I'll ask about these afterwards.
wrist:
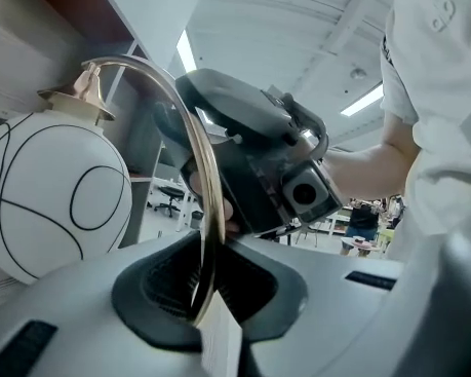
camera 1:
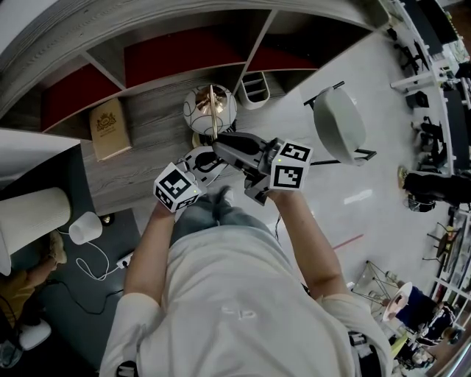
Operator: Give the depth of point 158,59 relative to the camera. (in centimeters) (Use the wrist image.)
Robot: 40.2 centimeters.
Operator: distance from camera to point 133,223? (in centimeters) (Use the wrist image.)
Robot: 42.6 centimeters.
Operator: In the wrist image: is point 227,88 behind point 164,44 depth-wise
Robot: No.
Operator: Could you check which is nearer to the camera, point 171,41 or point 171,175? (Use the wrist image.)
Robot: Point 171,41.
